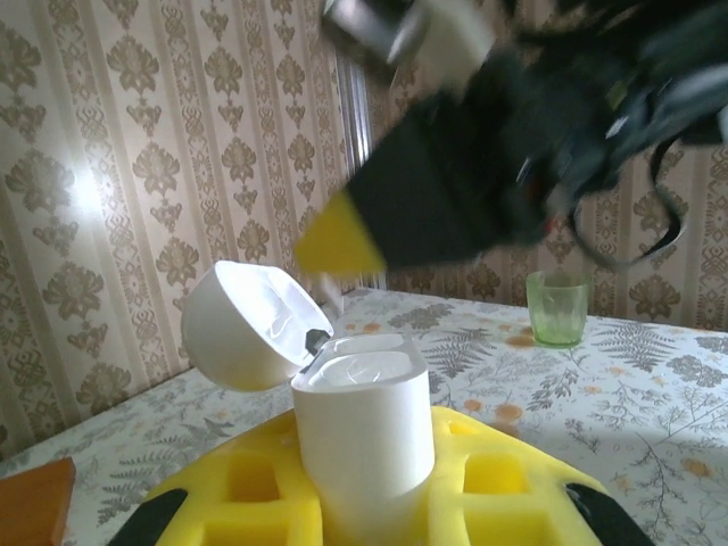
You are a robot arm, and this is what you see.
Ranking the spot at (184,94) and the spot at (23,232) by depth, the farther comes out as the spot at (184,94).
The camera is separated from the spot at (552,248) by 75 centimetres.
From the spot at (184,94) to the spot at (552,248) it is 63 centimetres.
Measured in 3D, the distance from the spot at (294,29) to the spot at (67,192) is 48 centimetres.
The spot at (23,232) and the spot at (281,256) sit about 39 centimetres from each other.
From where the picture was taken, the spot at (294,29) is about 79 centimetres away.
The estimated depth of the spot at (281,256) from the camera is 81 centimetres.
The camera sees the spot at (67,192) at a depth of 54 centimetres.
